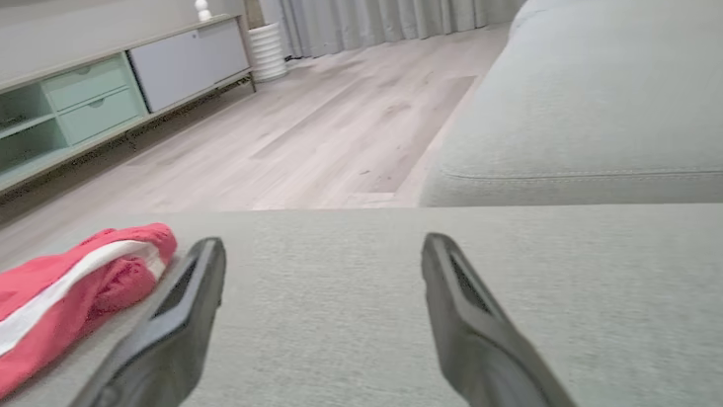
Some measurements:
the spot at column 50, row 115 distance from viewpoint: 1.90 metres
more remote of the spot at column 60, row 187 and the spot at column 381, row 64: The spot at column 381, row 64
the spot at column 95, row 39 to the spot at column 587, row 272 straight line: 2.77 metres
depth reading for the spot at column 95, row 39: 2.42 metres
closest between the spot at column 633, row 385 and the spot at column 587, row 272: The spot at column 633, row 385
